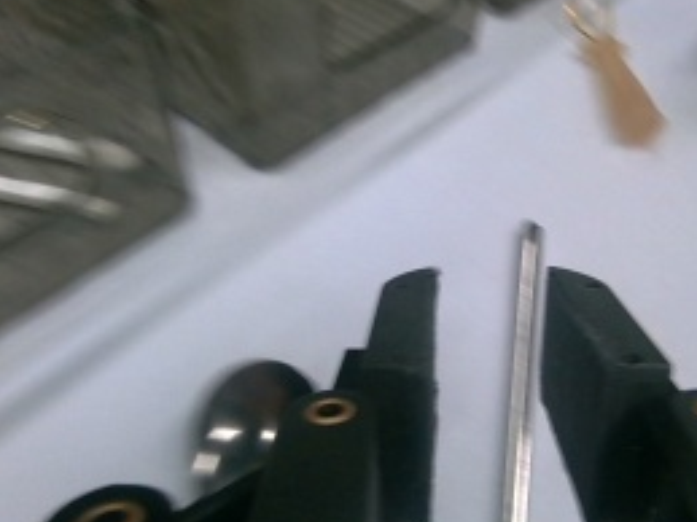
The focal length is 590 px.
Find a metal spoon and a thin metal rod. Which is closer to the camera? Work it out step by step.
Metal spoon: pixel (259, 391), depth: about 15.9 cm
Thin metal rod: pixel (520, 421), depth: about 18.4 cm
Depths: 15.9 < 18.4
Closer to the camera: metal spoon
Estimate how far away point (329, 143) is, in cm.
25.0
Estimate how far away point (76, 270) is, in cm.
18.8
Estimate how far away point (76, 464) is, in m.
0.158
